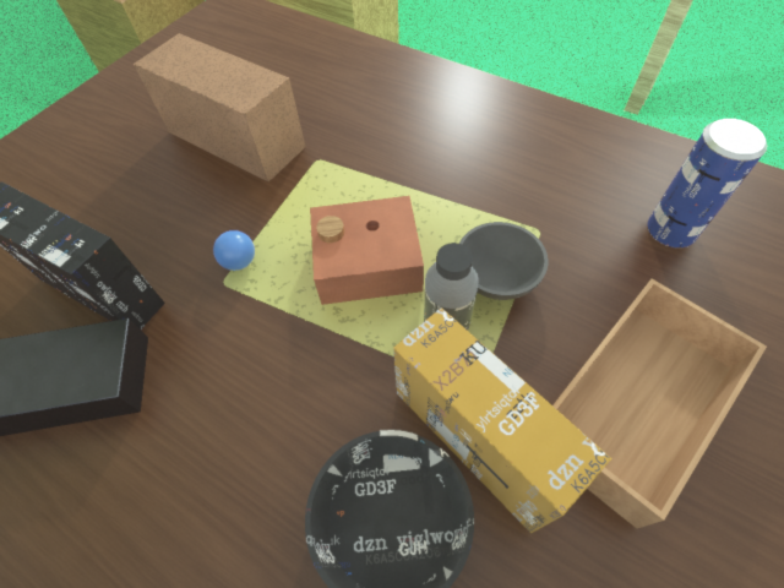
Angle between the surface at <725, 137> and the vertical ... 90 degrees
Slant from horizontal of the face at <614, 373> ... 0 degrees
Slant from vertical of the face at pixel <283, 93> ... 0 degrees
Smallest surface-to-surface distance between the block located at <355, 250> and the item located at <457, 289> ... 0.7 inches
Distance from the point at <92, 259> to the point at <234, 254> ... 5.1 inches
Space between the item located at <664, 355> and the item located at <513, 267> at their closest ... 3.1 inches
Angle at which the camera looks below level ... 58 degrees
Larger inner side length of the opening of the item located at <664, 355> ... 7.0 inches
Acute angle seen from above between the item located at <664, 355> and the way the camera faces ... 46 degrees
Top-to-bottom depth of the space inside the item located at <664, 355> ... 1.8 inches
